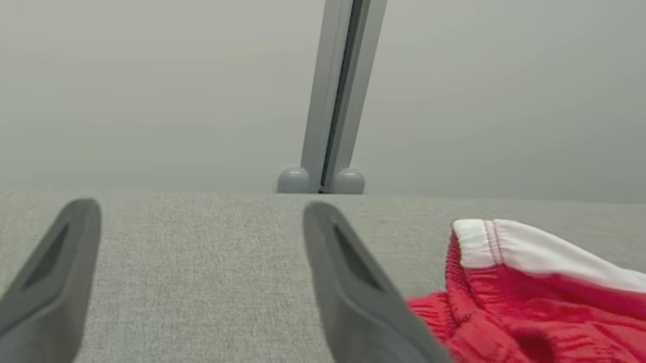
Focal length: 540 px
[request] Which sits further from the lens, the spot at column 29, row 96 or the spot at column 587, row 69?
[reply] The spot at column 587, row 69.
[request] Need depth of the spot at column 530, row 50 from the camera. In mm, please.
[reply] 653 millimetres.
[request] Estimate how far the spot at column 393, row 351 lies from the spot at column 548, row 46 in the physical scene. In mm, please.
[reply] 651 millimetres.
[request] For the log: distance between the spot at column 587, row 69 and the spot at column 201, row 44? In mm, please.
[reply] 446 millimetres.
